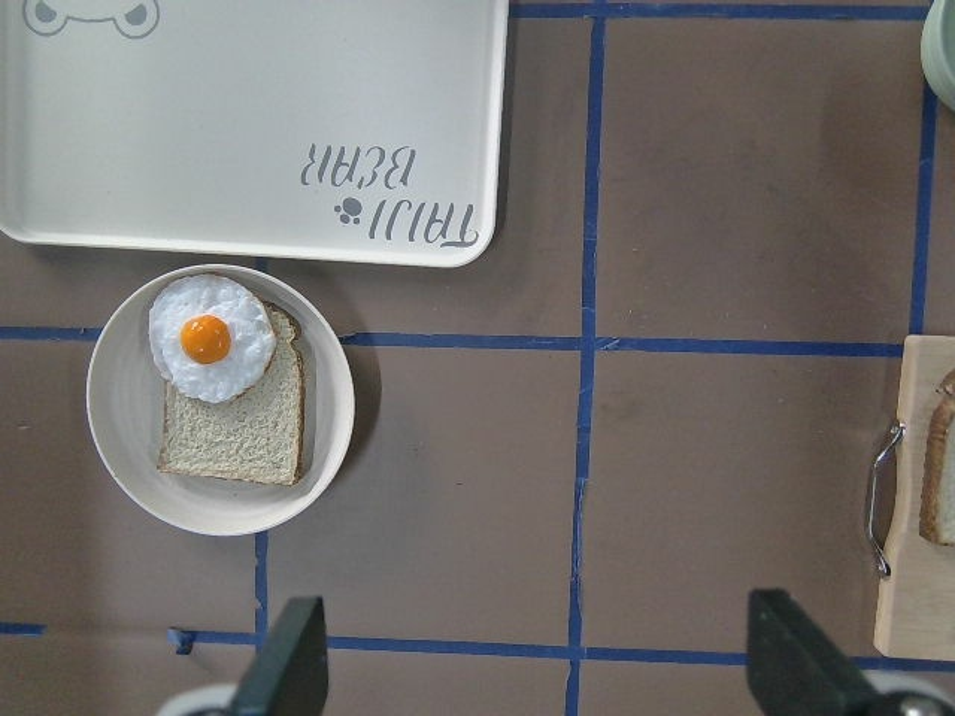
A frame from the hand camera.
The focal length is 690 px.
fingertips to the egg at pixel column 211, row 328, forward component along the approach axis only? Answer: Roughly 33.3 centimeters.
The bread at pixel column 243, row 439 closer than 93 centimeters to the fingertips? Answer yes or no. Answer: Yes.
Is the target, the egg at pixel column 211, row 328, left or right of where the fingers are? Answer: Left.
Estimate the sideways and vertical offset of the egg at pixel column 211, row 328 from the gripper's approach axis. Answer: Left 20.3 centimeters, up 4.8 centimeters.
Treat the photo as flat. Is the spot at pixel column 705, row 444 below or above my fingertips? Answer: Above.
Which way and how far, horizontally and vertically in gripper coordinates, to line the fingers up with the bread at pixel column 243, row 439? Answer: Left 18.8 centimeters, down 3.4 centimeters.
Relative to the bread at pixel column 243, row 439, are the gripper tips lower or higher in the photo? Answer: Lower.
